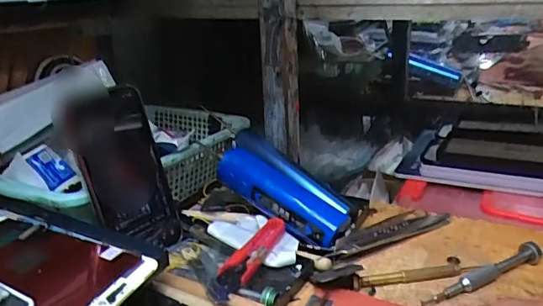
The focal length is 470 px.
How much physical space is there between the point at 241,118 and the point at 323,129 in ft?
1.59

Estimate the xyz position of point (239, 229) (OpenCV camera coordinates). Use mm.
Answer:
(-28, 69, 422)

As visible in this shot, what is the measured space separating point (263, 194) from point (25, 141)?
240 mm

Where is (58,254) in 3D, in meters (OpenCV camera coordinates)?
(-0.148, 0.070, 0.325)

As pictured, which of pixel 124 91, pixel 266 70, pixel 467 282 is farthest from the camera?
pixel 266 70

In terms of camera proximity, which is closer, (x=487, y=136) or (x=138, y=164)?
(x=138, y=164)

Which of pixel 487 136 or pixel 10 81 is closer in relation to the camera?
pixel 10 81

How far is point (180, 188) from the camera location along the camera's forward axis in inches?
18.91

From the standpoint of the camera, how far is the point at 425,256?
1.332 feet

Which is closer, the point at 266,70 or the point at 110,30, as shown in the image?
the point at 266,70

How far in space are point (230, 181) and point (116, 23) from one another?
0.27 m

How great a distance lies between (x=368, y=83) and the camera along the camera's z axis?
3.095 feet

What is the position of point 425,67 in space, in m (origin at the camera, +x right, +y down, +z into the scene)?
(0.300, -0.166, 0.912)

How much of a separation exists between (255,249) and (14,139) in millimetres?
261

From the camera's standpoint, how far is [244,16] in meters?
0.48

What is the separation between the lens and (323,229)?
39.9 cm

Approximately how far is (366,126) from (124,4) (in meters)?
0.60

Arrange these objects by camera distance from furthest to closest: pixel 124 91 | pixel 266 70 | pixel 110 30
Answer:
pixel 110 30
pixel 266 70
pixel 124 91

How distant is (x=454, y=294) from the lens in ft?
1.15

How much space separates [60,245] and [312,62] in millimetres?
642

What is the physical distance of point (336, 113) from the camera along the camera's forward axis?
98.9 cm

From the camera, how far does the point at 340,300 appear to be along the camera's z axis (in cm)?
34.4

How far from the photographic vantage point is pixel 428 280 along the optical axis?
370 millimetres
